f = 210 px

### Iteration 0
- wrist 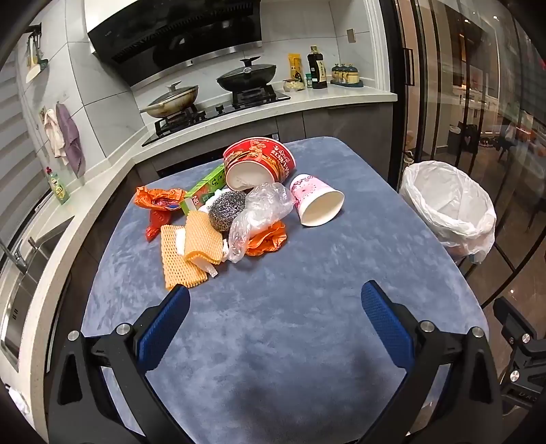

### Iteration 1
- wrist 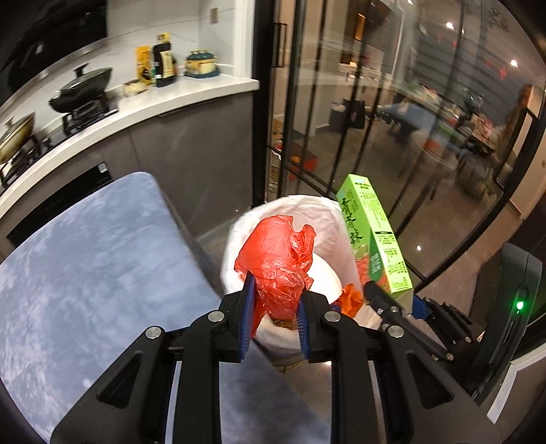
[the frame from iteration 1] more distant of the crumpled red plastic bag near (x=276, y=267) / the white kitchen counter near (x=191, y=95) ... the white kitchen counter
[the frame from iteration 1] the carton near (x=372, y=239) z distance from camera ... 18 centimetres
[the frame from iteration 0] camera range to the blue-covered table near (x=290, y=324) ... 23 centimetres
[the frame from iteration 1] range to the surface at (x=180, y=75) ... 88 centimetres
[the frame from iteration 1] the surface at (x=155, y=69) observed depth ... 64 centimetres
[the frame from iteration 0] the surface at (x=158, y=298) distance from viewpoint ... 28 centimetres
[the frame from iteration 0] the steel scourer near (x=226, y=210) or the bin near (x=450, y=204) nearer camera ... the steel scourer
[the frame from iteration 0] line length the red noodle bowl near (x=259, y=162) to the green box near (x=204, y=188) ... 14 centimetres
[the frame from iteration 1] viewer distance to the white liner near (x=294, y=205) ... 36 centimetres
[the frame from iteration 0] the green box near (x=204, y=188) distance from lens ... 43 centimetres
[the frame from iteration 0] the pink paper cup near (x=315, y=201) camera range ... 32 centimetres
